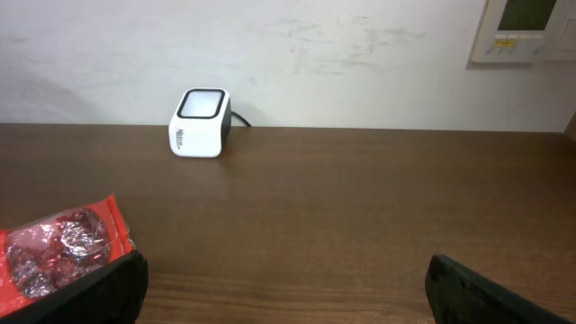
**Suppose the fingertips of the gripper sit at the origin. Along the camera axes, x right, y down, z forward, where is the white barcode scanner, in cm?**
(-14.3, -8.8, 39.1)

